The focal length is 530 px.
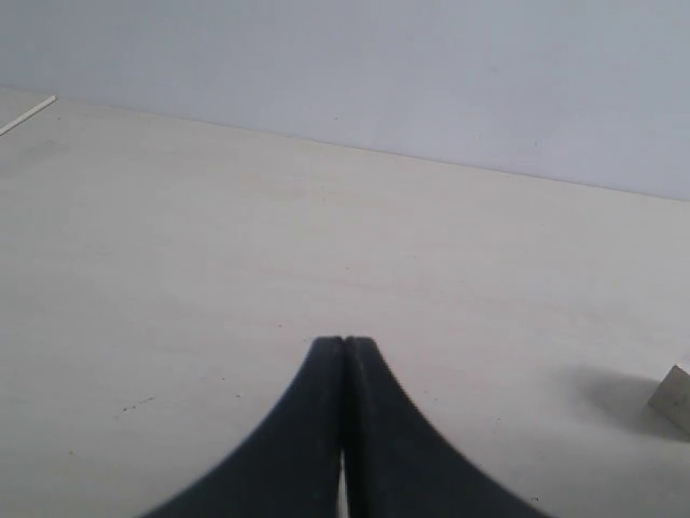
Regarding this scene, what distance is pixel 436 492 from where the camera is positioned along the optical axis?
0.207 ft

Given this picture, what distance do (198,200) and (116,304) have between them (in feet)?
0.53

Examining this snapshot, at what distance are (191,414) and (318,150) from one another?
0.41m

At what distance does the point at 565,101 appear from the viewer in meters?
0.63

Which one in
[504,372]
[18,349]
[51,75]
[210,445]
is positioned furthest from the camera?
[51,75]

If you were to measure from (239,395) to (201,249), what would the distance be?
0.16m

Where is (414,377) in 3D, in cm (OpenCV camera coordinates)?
(5.0, 9.9, 37.0)

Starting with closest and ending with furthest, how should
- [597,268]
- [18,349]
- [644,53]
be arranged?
[18,349] < [597,268] < [644,53]

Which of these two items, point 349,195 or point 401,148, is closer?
point 349,195

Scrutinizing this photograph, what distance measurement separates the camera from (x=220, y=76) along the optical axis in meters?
0.64

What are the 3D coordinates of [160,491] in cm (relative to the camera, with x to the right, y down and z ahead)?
(-9.4, 13.2, 27.7)

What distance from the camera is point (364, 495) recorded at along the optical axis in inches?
2.70

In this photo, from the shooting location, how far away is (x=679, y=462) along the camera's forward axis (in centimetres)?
34.4

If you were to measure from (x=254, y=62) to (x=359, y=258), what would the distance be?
294 millimetres

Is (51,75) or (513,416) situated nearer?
(513,416)

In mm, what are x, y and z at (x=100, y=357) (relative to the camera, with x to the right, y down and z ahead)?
(-155, 78, 342)

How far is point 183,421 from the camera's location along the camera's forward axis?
12.34 inches

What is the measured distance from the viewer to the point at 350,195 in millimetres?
574

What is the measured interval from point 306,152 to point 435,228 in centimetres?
19.6

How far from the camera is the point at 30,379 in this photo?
0.32 metres

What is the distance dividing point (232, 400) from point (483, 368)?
0.592ft

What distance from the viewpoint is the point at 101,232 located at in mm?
452

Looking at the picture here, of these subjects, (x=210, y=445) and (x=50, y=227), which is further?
(x=50, y=227)
